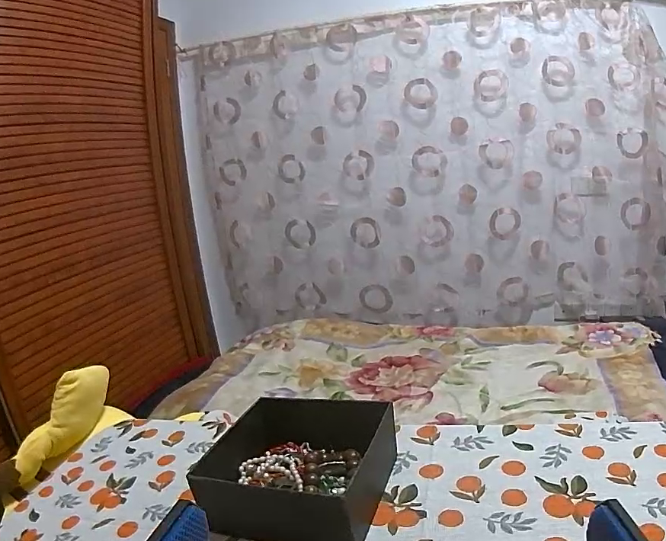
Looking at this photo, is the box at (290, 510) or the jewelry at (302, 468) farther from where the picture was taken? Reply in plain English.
My answer is the jewelry.
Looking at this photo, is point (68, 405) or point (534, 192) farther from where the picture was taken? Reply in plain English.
My answer is point (534, 192).
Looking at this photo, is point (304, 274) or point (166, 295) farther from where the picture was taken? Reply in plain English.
My answer is point (304, 274).
